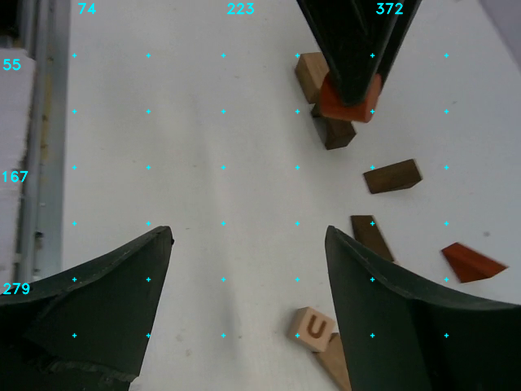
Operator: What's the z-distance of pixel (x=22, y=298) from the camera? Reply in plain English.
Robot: I'd estimate 6.7 centimetres.
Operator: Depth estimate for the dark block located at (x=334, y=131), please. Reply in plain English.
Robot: It's roughly 37.8 centimetres from the lens.
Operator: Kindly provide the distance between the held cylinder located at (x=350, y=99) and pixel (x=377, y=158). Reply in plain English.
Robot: That's roughly 24.9 centimetres.
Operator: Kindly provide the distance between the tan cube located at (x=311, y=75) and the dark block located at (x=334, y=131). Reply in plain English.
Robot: That's roughly 8.5 centimetres.
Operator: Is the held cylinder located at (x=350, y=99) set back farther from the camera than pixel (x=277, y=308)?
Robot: Nope.
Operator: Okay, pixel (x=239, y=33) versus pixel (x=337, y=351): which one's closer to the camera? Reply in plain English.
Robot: Pixel (x=337, y=351), it seems.
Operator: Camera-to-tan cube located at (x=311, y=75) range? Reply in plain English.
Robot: 40.6 centimetres from the camera.
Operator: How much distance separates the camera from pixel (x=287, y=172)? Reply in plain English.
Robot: It's about 37.8 centimetres away.
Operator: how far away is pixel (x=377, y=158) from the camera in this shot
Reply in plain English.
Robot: Looks like 41.1 centimetres.
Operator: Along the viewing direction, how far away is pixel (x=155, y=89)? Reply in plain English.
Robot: Estimated at 38.9 centimetres.
